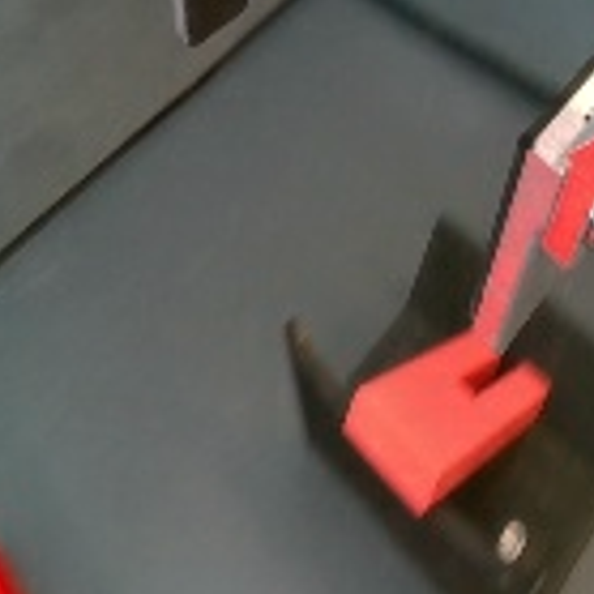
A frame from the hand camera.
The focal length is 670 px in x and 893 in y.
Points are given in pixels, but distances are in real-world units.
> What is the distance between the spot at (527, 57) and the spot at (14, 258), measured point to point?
0.336 m
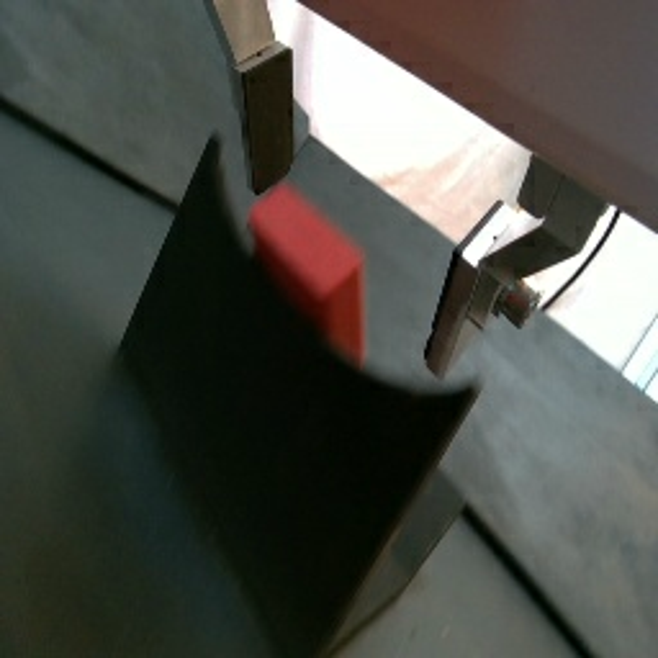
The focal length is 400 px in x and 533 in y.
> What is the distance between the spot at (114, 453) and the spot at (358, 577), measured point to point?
0.078 m
